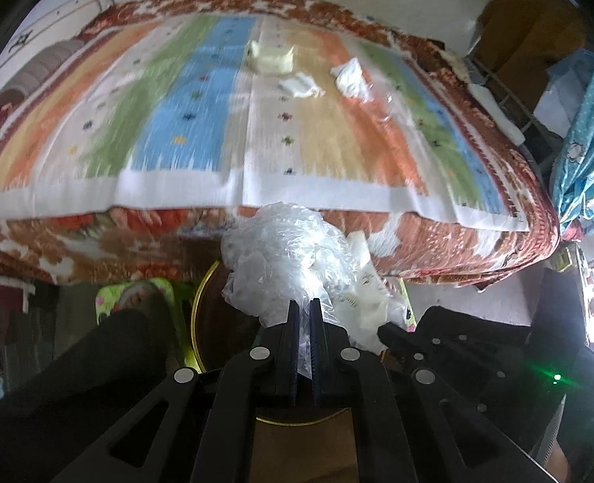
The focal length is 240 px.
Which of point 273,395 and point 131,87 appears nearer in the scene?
point 273,395

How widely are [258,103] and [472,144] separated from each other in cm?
58.1

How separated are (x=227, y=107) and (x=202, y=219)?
18.3 centimetres

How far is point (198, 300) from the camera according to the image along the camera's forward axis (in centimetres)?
25.1

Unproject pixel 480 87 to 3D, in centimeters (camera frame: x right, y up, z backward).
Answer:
(93.5, 80.9, -77.7)

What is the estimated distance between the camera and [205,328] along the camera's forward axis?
25.1 cm

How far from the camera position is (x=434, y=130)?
46.5 cm

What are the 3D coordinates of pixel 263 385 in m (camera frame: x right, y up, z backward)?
(-0.011, -0.045, -0.065)

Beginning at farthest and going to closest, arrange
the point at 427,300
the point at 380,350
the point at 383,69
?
the point at 427,300
the point at 383,69
the point at 380,350

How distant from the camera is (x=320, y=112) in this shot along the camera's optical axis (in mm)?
357

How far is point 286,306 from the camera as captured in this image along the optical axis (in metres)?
0.12

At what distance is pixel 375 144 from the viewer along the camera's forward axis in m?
0.35

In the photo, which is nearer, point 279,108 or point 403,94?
point 279,108

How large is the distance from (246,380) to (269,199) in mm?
227

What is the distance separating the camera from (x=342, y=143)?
33.1 centimetres

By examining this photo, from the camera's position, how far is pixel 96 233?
0.25 m

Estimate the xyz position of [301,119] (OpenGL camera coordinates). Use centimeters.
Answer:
(0.5, 18.5, -33.5)

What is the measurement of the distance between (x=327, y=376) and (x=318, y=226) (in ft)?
0.35

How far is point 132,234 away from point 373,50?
947 millimetres

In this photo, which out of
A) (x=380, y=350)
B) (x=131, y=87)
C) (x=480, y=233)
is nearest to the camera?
(x=380, y=350)

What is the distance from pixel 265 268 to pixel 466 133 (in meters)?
0.74

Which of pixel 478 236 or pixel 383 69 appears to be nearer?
pixel 478 236

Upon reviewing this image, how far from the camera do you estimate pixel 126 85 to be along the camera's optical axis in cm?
29.9
